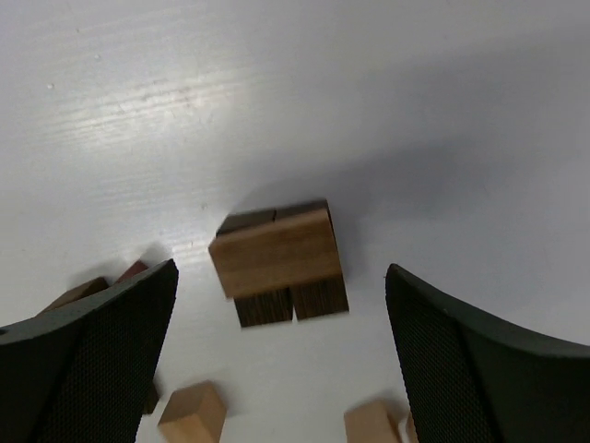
1. Sweeping a ruler's edge top-to-bottom across the picture, which object does it meet first, the wide mid-brown wood block at (194, 417) or the dark brown block at (267, 308)?
The dark brown block.
2. If the wide mid-brown wood block at (194, 417) is tapped gently on its right side as the camera sees it, so it shifts a bit, are the lighter brown long block at (289, 251) and the wide mid-brown wood block at (194, 417) further apart or closer together afterwards?
Further apart.
3. Rotate this picture by 180°. Which side is the wide mid-brown wood block at (194, 417) on relative to the lighter brown long block at (289, 251), right or left?
Right.
4. If a loop walks image rows from top to bottom, which of the dark brown block at (267, 308) or the light tan block at (370, 422) does it hit last?
The light tan block.
